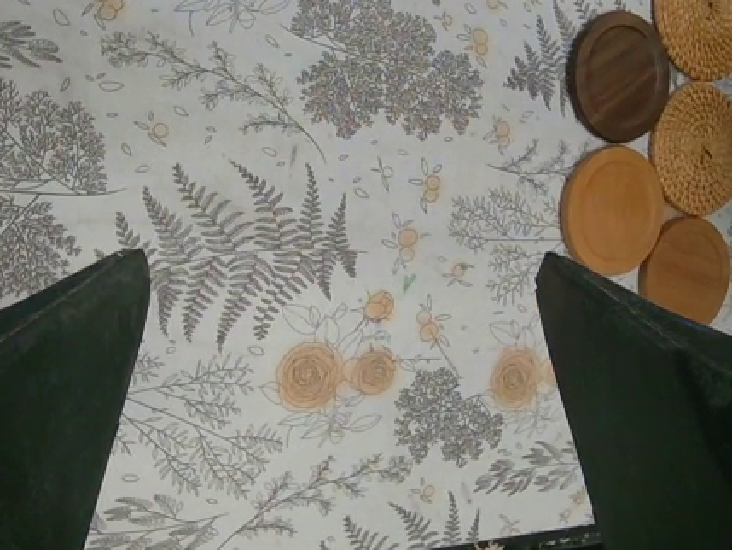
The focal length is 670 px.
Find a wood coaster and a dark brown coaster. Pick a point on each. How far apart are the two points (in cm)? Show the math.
Wood coaster: at (611, 200), depth ~ 46.1 cm
Dark brown coaster: at (623, 64), depth ~ 45.8 cm
Difference in the image plane ~ 9.4 cm
Depth difference = 46.1 - 45.8 = 0.3 cm
Distance = sqrt(difference in the image plane**2 + depth difference**2) = sqrt(9.4**2 + 0.3**2) = 9.4 cm
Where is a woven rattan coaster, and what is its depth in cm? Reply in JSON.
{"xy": [702, 2], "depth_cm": 48.8}
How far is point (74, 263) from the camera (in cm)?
32.7
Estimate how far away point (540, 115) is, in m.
0.438
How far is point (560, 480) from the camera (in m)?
0.463
